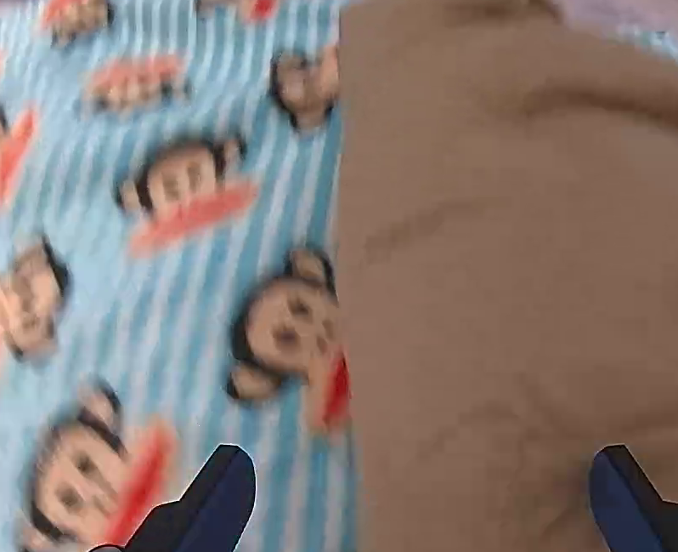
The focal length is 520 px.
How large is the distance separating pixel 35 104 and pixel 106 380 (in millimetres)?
202

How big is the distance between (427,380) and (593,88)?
4.58 inches

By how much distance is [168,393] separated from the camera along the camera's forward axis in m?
0.205

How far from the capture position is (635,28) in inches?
14.93

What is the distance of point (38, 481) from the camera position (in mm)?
181

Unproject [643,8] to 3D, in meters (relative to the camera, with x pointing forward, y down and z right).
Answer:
(0.423, -0.285, 0.299)

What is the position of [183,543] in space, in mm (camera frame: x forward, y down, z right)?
(71, 40, -25)

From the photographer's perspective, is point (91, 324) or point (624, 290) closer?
point (624, 290)

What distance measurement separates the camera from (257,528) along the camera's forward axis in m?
0.176

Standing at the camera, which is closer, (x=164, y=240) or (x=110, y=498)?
(x=110, y=498)

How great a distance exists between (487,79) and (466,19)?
46 millimetres

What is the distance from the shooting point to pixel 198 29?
1.084 ft

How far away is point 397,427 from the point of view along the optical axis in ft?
0.430

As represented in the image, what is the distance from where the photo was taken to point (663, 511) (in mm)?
70

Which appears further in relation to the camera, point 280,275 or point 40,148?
point 40,148

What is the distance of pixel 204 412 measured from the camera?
20.1cm

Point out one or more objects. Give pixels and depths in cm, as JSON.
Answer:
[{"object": "tan padded jacket", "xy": [630, 311], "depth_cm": 11.8}, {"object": "blue striped monkey-print blanket", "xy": [35, 260], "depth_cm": 24.5}]

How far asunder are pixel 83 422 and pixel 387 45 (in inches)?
7.93
